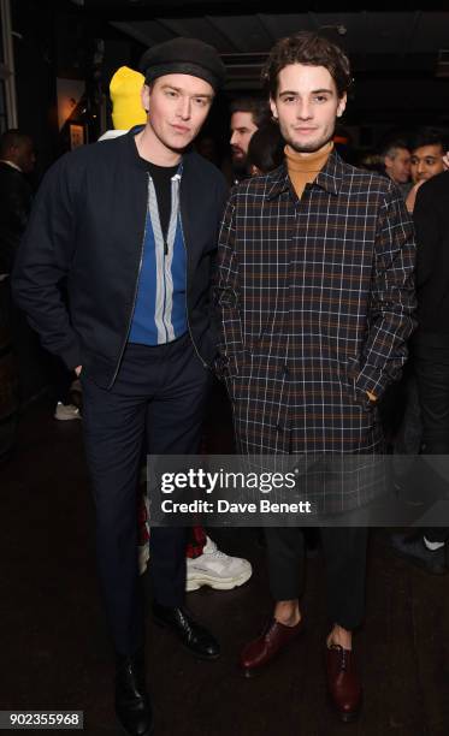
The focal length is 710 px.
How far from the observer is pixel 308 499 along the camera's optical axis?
2223 mm

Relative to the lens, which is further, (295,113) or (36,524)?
(36,524)

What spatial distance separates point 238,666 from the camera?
233 cm

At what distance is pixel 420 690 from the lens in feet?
7.29

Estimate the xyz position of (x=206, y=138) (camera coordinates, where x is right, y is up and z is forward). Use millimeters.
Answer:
(-151, 1915, 5891)

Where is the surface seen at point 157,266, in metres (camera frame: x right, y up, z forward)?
(-0.19, 0.29, 2.01)

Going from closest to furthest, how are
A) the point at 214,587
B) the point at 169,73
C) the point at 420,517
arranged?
1. the point at 169,73
2. the point at 214,587
3. the point at 420,517

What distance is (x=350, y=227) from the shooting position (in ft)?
6.33

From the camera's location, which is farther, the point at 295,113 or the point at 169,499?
the point at 169,499

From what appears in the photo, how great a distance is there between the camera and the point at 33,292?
6.61ft

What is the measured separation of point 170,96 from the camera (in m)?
1.90

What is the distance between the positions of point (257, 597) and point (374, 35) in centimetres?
915

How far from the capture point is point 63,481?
3.76 metres

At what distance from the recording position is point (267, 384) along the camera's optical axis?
208 cm

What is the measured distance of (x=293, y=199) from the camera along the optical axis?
2002mm

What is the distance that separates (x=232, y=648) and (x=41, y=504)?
1.45m

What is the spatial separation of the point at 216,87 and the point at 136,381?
863 millimetres

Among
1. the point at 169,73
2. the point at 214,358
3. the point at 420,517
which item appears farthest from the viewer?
the point at 420,517

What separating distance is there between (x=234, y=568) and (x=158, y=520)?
1.94 ft

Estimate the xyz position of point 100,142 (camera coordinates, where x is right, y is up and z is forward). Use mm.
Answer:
(-356, 647, 2023)

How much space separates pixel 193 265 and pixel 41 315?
1.52 feet

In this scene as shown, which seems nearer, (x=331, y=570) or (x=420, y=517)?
(x=331, y=570)

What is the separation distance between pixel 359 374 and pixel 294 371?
185 mm
